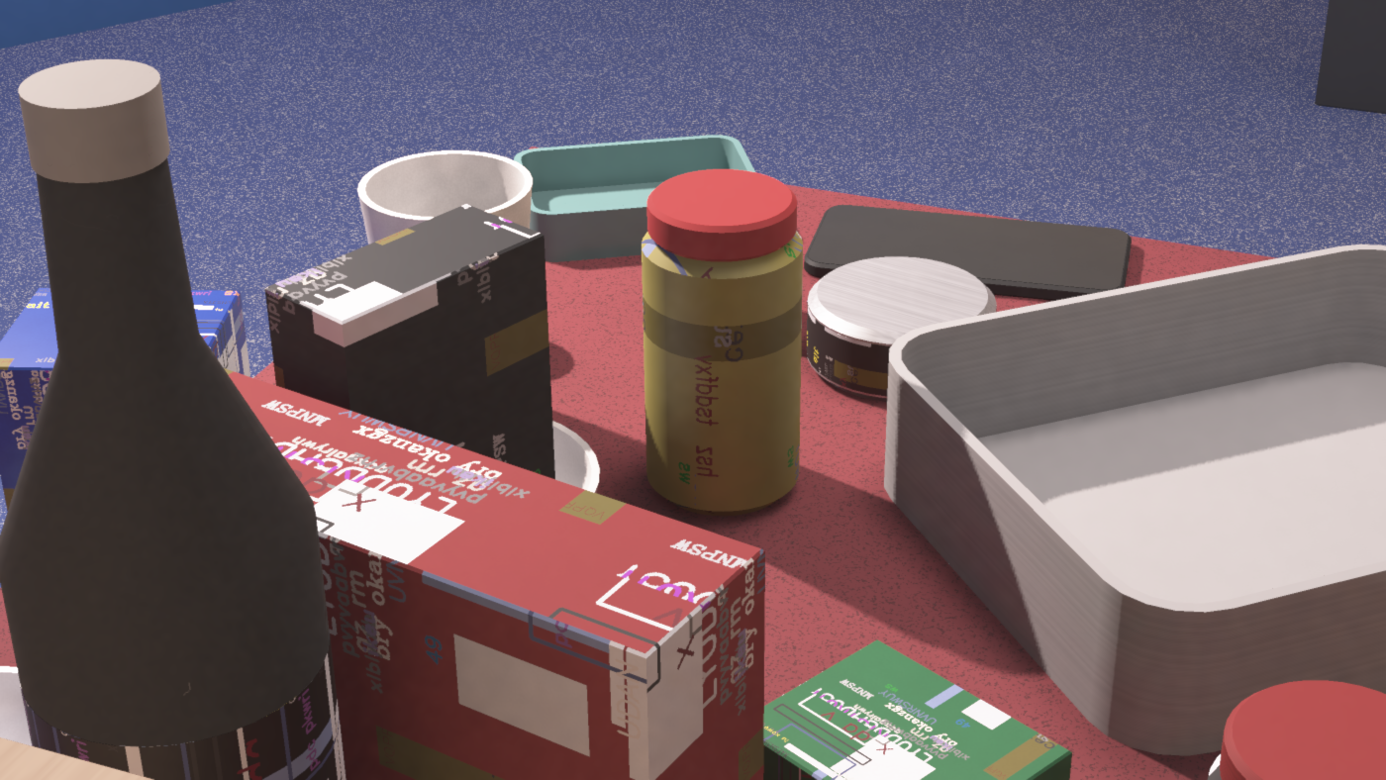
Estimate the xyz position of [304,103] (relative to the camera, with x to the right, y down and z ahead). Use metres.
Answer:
(-0.645, -0.476, 3.588)

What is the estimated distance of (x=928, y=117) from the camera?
3509 mm

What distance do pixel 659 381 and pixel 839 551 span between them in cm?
9.8

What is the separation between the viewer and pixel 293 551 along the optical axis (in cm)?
51.2

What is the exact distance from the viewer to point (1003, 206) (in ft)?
10.487

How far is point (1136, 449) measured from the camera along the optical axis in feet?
2.996

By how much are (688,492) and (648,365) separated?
0.177ft

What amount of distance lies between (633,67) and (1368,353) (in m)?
2.827

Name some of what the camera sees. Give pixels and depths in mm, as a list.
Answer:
- phone [978, 248]: 1077 mm
- jar [722, 341]: 831 mm

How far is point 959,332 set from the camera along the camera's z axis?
2.932 feet

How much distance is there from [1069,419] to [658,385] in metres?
0.195

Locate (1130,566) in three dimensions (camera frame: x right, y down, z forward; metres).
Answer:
(0.169, 0.068, 0.836)

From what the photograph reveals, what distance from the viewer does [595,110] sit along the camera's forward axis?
354.9 centimetres

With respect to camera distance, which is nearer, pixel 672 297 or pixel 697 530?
pixel 697 530

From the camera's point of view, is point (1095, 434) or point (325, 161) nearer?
point (1095, 434)

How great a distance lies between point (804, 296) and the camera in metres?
1.051

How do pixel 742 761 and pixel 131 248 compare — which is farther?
pixel 742 761

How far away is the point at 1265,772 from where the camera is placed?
57.7cm
